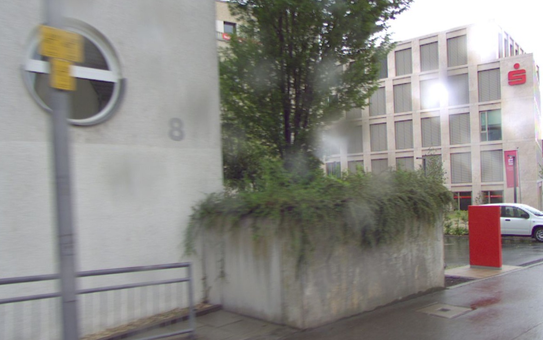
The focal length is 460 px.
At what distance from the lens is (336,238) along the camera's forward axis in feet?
18.1

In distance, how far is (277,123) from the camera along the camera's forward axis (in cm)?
759

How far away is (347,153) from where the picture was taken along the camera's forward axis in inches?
2070

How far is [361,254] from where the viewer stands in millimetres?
6014

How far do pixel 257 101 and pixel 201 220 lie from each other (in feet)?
7.92

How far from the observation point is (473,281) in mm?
8360

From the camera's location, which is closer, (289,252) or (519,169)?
(289,252)

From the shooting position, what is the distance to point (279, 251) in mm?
5413

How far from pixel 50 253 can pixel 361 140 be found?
48768mm

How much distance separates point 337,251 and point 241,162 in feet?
17.6

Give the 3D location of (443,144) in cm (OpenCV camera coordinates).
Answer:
(1729, -245, 4732)

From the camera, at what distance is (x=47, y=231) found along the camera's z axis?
5100mm

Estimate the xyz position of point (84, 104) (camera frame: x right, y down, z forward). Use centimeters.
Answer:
(-282, -94, 683)

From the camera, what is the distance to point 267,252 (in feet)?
18.4

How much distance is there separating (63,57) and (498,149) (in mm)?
47696

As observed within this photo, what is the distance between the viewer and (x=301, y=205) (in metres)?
5.22

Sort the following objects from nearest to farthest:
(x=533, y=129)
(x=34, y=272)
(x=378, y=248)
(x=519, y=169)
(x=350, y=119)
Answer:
(x=34, y=272), (x=378, y=248), (x=519, y=169), (x=533, y=129), (x=350, y=119)

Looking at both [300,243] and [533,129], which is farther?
[533,129]

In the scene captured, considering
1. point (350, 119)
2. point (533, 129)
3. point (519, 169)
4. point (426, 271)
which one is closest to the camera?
point (426, 271)

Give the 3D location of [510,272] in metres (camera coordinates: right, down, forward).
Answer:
(4.88, 2.01, 9.47)

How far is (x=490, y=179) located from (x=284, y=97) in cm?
4265

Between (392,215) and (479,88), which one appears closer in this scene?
(392,215)

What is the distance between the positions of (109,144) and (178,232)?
1.50m
